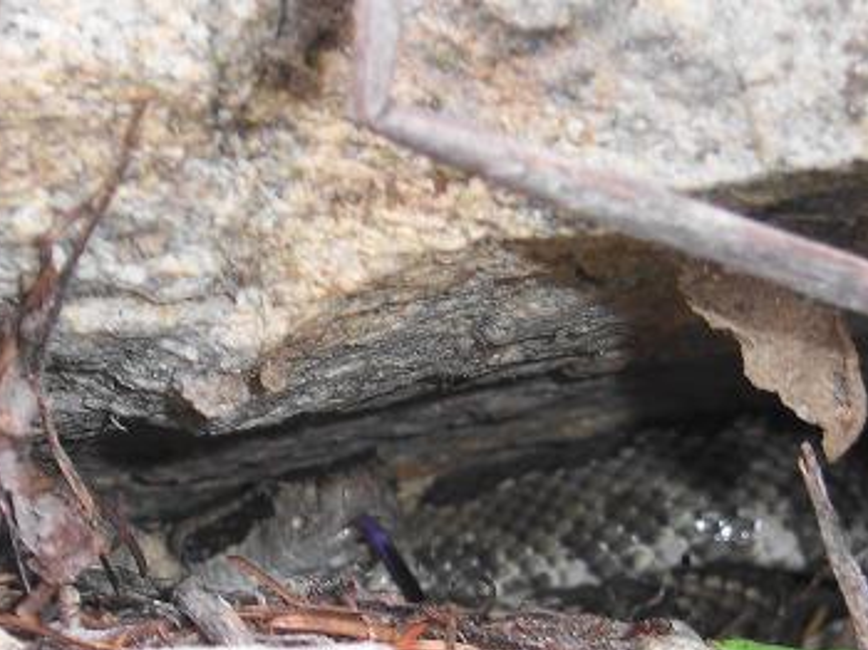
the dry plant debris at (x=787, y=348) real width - 1.0in.
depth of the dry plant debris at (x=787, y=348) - 20.4in.
